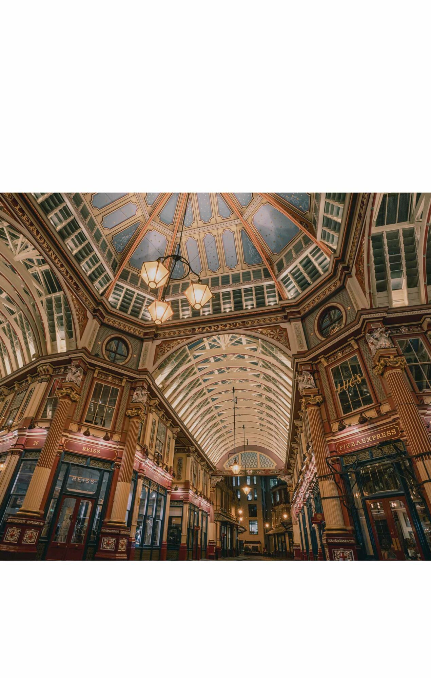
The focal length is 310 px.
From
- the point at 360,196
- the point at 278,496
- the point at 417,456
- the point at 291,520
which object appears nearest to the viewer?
the point at 417,456

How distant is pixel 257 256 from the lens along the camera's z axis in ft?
60.8

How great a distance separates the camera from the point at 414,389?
427 inches

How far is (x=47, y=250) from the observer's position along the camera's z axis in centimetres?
1345

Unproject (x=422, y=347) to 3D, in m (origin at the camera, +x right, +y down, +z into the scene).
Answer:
(7.40, 0.35, 11.73)

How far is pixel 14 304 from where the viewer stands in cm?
1647

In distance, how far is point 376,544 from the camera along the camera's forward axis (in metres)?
9.75

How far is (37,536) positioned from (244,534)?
4097 centimetres

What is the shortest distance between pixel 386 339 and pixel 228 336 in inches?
389

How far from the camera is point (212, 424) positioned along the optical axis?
28.7 metres

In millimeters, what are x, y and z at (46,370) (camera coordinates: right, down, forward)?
(-8345, 1542, 14779)

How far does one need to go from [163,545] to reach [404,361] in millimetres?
15253

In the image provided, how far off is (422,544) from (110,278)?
16.7 metres

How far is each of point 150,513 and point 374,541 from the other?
36.2 feet

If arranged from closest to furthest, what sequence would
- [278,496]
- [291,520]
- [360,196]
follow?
1. [360,196]
2. [291,520]
3. [278,496]

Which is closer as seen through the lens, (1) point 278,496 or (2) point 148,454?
(2) point 148,454

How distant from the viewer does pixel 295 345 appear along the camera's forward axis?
14.9 m

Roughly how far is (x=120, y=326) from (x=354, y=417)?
1196cm

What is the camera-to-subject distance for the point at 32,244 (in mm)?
13274

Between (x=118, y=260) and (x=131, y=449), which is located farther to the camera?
(x=118, y=260)

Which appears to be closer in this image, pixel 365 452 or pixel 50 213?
pixel 365 452

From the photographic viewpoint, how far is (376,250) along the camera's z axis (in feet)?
41.5

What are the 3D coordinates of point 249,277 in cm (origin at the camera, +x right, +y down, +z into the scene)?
(190, -353, 1840)
